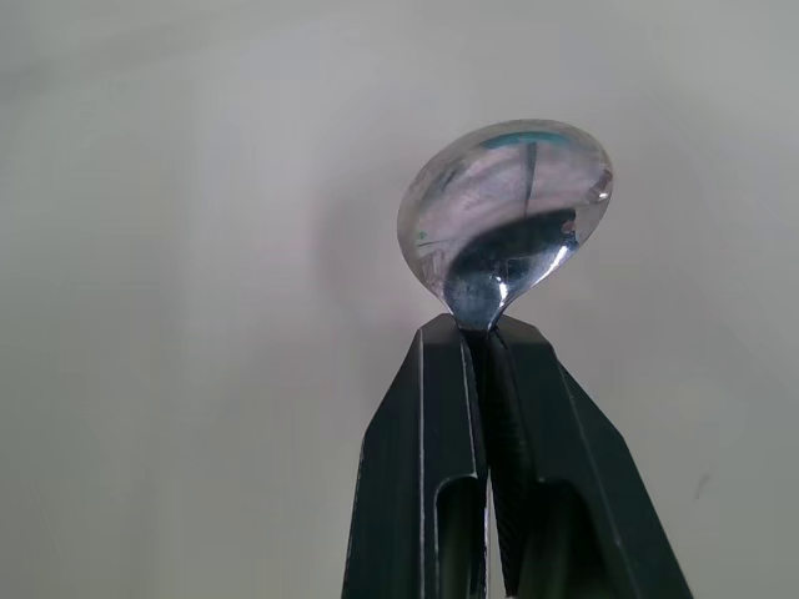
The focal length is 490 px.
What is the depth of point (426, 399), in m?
0.07
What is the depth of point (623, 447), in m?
0.06
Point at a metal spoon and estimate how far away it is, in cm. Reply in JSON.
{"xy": [507, 220], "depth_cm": 9.1}
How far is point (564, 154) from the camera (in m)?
0.10
